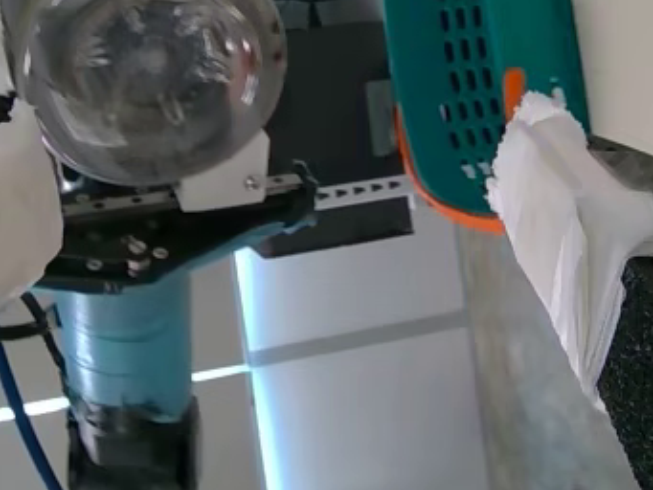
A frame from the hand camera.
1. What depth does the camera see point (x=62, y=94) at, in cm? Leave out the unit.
16.7
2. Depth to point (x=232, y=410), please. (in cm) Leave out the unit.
246.4
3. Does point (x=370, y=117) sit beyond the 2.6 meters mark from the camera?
no
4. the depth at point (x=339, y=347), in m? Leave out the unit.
2.520
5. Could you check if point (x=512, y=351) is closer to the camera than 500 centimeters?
yes
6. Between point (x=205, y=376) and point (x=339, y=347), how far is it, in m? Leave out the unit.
0.440
